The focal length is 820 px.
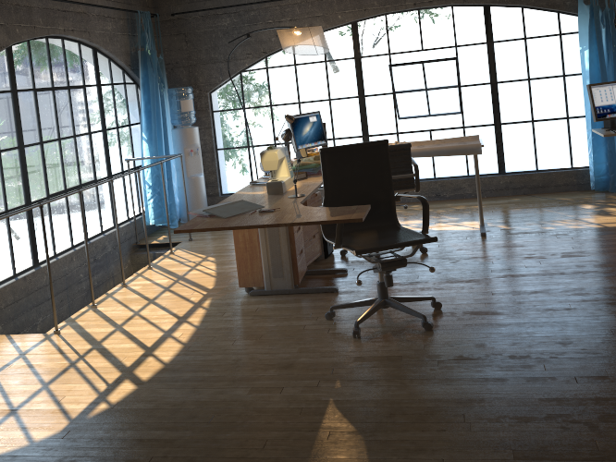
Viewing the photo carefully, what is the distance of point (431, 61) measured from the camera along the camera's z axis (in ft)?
26.8

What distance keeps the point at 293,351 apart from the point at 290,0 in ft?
16.8

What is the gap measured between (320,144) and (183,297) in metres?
2.08

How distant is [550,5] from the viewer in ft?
26.5

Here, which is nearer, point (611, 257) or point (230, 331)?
point (230, 331)

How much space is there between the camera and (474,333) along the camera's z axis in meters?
4.47

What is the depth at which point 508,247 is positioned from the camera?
632 cm

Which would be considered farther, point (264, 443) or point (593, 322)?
point (593, 322)

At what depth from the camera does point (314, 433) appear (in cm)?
344

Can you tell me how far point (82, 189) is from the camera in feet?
18.3

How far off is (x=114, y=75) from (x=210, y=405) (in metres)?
25.8

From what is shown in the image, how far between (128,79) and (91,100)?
19.3ft

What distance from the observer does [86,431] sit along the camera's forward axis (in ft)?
11.9

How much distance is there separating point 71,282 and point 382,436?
13.1ft

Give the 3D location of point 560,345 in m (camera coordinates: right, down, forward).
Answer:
(1.22, 0.55, 4.19)

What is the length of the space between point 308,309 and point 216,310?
1.99 ft

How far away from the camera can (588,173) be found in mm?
8371

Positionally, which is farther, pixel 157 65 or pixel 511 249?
pixel 157 65

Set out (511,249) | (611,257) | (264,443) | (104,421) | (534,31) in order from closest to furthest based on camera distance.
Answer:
(264,443) → (104,421) → (611,257) → (511,249) → (534,31)

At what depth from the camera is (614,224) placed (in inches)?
266

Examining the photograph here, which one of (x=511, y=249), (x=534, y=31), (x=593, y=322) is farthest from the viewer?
(x=534, y=31)

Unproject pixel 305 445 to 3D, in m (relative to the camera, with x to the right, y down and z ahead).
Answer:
(-0.01, 0.84, 3.34)

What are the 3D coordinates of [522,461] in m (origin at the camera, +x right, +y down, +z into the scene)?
(0.75, 0.81, 3.08)
